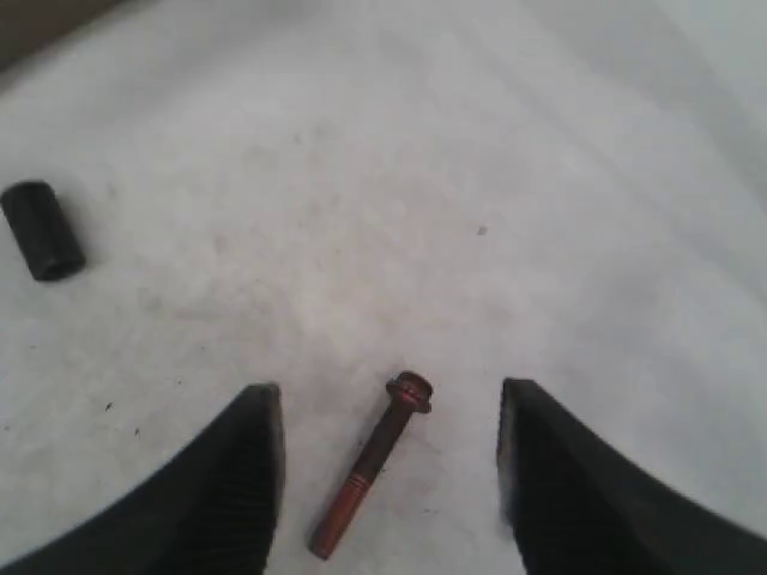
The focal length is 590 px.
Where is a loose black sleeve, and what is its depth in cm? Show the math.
Position in the image: (42, 231)
Edges: (20, 183), (64, 278)
Apparent size = √((64 − 20)² + (278 − 183)²) = 105 px
True size ≈ 3.5 cm
Distance from the camera = focal length × true size / apparent size = 590 × 3.5 / 105 = 19.7 cm
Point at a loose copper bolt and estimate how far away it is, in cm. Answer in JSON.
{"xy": [369, 471], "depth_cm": 20.2}
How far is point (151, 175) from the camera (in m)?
0.22
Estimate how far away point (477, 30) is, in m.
0.31
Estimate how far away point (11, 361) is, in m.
0.19
